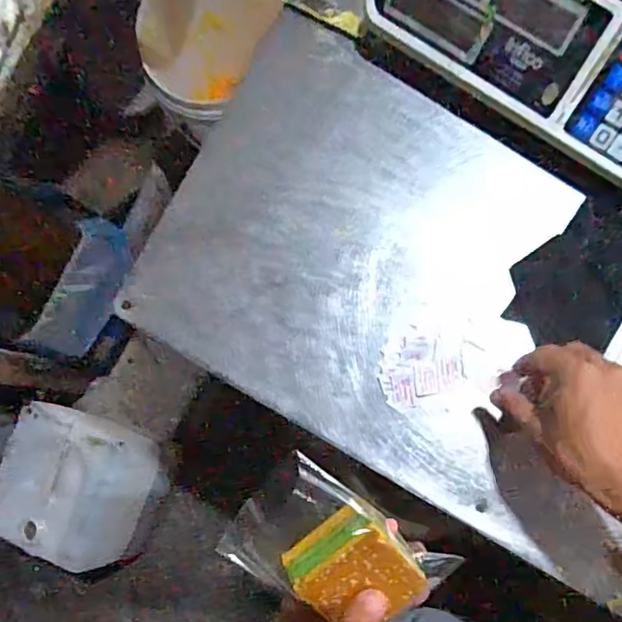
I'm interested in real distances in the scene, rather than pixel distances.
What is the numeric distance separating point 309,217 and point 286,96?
11.1 centimetres

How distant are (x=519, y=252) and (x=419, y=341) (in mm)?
116

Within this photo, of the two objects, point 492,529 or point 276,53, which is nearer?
point 492,529

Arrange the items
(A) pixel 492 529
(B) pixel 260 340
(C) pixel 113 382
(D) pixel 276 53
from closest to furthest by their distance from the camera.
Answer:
(A) pixel 492 529 < (B) pixel 260 340 < (D) pixel 276 53 < (C) pixel 113 382

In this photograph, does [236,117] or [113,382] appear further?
[113,382]

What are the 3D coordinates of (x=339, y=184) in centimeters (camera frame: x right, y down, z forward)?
(2.6, -10.5, 57.1)

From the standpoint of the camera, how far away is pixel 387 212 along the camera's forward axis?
0.563 m

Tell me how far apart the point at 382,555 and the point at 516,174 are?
360 mm

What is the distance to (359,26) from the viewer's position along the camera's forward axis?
2.001 ft

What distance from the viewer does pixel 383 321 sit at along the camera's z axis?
1.767 feet

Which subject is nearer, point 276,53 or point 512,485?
point 512,485

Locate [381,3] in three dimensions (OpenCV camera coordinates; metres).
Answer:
(0.060, -0.246, 0.565)

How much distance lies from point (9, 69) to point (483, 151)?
0.625 m

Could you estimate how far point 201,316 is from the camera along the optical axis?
558 mm

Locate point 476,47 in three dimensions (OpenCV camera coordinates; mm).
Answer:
(138, -206, 543)

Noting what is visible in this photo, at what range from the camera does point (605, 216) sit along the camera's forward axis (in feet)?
1.701

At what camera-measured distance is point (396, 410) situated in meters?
0.516

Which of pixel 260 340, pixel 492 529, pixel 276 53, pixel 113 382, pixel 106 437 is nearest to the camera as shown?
pixel 492 529

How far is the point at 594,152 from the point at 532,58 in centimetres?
8.9

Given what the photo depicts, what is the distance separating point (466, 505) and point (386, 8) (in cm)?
43.2

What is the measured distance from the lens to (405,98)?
1.903 feet

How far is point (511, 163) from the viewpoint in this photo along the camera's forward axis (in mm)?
554

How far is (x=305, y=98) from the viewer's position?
23.19 inches
